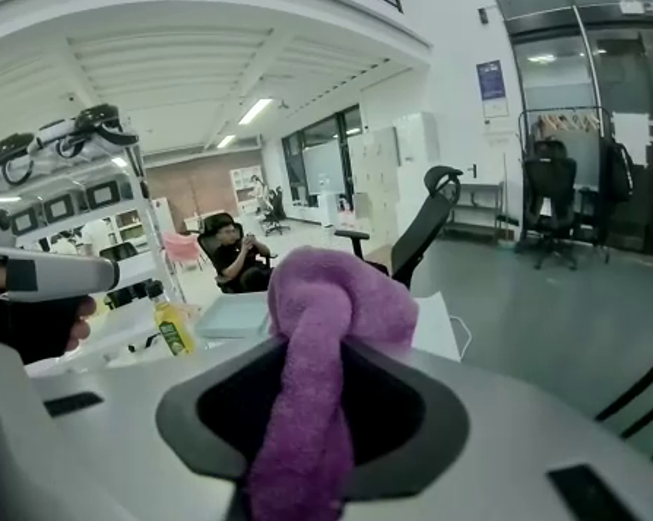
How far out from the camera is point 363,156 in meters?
3.13

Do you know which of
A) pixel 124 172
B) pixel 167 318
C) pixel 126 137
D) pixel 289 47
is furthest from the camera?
pixel 289 47

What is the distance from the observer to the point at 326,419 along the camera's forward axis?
0.09 m

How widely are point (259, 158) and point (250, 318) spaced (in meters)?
5.72

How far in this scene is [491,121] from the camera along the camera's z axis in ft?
6.25

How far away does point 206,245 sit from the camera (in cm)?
198.9

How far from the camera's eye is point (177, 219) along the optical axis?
4.93 metres

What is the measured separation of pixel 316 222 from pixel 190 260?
3073 millimetres

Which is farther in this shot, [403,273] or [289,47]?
[289,47]

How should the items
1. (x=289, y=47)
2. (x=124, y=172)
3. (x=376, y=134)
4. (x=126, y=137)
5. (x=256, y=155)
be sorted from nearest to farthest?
1. (x=126, y=137)
2. (x=124, y=172)
3. (x=289, y=47)
4. (x=376, y=134)
5. (x=256, y=155)

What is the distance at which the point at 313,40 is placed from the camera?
1726 mm

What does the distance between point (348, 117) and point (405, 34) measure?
2254 millimetres

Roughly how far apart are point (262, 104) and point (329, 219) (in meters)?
2.64

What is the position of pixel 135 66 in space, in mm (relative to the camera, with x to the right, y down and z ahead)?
(-1961, -1914, 1252)

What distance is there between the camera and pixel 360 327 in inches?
4.17

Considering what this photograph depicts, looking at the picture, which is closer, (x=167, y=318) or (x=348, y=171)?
(x=167, y=318)

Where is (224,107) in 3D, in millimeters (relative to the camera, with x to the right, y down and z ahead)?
(-1790, -2645, 3054)

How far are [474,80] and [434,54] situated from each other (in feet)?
2.17

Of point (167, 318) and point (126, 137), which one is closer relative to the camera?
point (167, 318)

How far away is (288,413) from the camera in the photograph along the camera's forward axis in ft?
0.28

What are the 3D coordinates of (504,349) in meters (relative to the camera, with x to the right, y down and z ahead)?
(1.079, 0.572, 1.123)

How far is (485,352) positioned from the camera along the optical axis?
3.768ft

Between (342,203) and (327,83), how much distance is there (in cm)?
250.3
